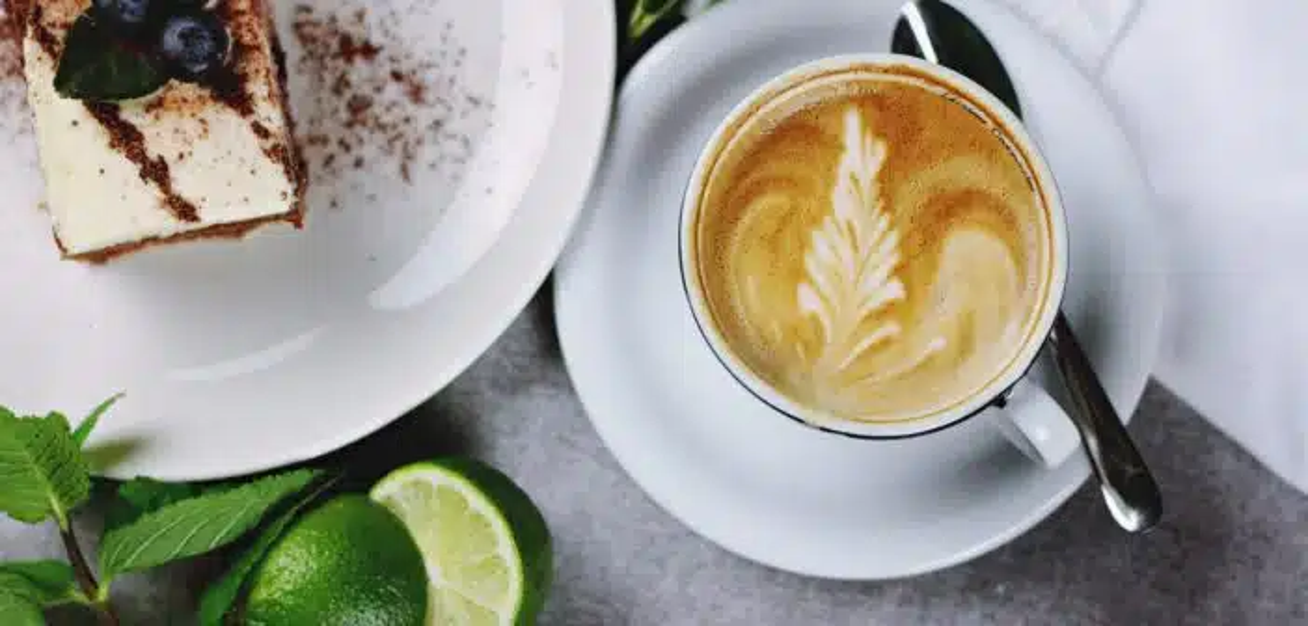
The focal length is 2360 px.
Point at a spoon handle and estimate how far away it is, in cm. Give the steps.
Position in the image: (1105, 436)
Edges: (1055, 321), (1146, 530)
Apparent size = sqrt((1146 - 1055)**2 + (530 - 321)**2) = 228 px
Actual size ~ 5.8 cm
Distance from the camera = focal length * actual size / apparent size = 2360 * 5.8 / 228 = 60.0 cm
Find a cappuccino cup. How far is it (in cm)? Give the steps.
Position in the image: (880, 252)
Edges: (735, 107), (1074, 449)
Apparent size = sqrt((1074 - 735)**2 + (449 - 107)**2) = 482 px
Actual size ~ 11.9 cm
Distance from the camera = focal length * actual size / apparent size = 2360 * 11.9 / 482 = 58.3 cm
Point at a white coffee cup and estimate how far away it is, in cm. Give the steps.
Position in the image: (1007, 386)
Edges: (738, 103), (1070, 453)
Apparent size = sqrt((1070 - 738)**2 + (453 - 103)**2) = 482 px
Actual size ~ 11.8 cm
Distance from the camera = focal length * actual size / apparent size = 2360 * 11.8 / 482 = 57.8 cm
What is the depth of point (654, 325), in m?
0.621
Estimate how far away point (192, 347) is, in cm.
64.9
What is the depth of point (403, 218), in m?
0.653
